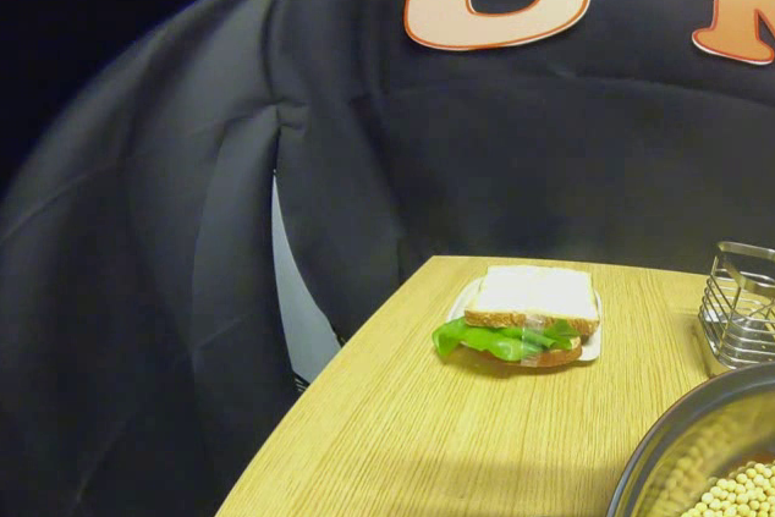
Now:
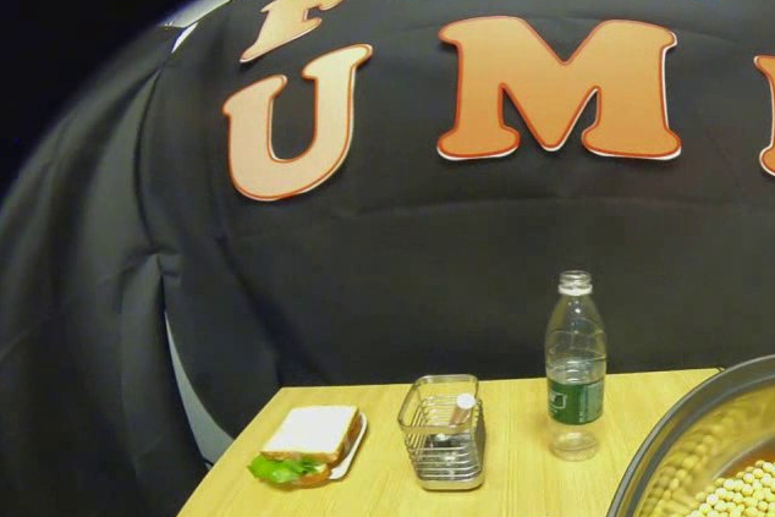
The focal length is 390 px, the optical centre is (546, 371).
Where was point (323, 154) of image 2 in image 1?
[547, 15]
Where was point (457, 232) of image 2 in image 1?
[698, 120]
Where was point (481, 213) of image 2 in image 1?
[726, 108]
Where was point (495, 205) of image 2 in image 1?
[742, 105]
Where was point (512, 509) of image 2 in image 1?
out of view
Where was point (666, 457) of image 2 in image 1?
moved
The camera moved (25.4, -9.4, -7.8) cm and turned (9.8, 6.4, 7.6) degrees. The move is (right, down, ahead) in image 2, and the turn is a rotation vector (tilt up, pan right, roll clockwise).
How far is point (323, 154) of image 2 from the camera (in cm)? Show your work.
In image 1: (547, 15)
Lens distortion: too large to triangulate
Depth by eye ≈ 46.7 cm
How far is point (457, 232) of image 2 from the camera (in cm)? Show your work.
In image 1: (698, 120)
Lens distortion: too large to triangulate
Depth by eye ≈ 57.4 cm
